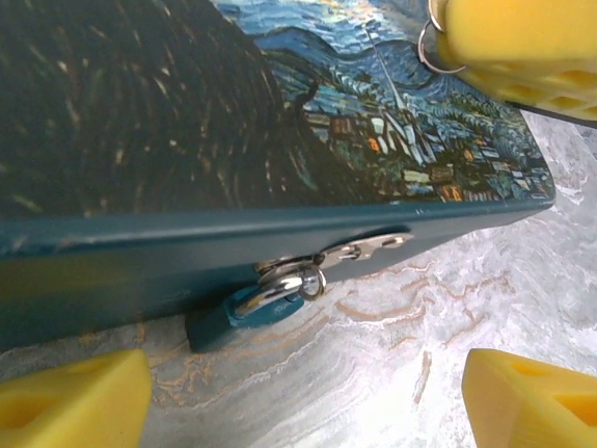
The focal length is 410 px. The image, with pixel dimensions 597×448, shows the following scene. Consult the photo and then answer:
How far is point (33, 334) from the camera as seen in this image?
3.25 inches

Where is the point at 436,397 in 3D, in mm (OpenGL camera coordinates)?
(56, -71, -166)

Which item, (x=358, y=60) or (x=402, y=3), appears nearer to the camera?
(x=358, y=60)

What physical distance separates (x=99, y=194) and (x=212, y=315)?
0.07 metres

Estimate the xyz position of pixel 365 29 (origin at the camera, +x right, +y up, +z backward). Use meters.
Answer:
(0.015, 0.043, -0.089)

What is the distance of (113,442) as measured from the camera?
78mm

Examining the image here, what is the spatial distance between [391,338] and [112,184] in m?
0.14

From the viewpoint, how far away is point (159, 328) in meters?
0.11

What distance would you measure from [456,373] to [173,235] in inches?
6.74

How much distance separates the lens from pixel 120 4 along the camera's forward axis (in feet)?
0.17

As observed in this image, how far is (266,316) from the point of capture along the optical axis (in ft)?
0.35

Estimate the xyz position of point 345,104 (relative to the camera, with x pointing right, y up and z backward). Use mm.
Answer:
(8, 22, -73)

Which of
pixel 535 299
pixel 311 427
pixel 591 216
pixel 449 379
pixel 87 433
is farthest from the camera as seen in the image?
pixel 591 216

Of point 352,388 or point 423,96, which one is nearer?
point 423,96

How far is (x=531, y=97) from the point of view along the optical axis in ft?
0.37

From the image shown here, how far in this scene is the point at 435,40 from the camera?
105mm

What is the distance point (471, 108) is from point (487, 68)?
1.2 centimetres

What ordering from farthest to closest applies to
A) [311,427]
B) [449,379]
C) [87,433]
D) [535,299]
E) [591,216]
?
[591,216]
[535,299]
[449,379]
[311,427]
[87,433]

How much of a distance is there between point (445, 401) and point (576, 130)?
1.500 ft

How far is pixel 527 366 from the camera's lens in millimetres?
79

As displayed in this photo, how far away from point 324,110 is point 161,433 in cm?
8.9

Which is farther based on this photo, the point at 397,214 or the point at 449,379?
the point at 449,379

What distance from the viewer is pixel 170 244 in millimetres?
45
